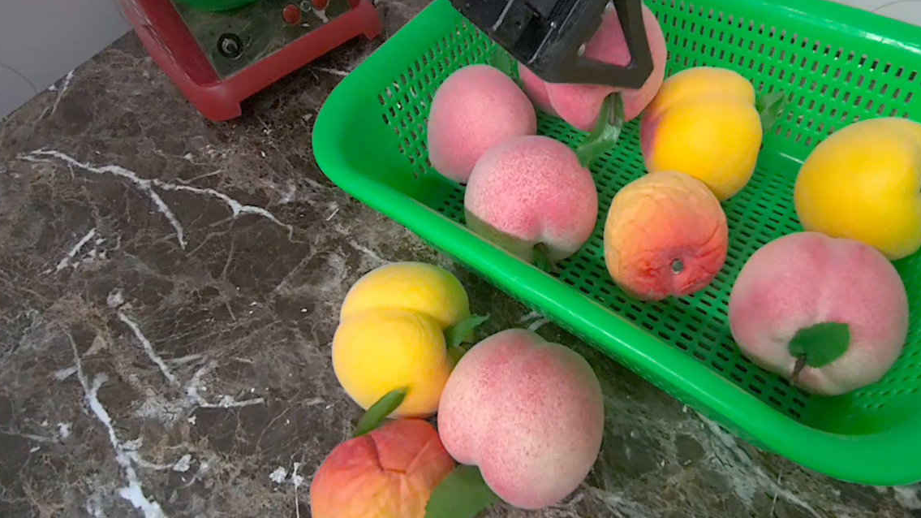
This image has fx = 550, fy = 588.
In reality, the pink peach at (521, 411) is 7.8 cm wide.
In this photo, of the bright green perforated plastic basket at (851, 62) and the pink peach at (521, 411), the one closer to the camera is the pink peach.
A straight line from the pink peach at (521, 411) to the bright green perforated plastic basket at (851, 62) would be 29.1 cm long.
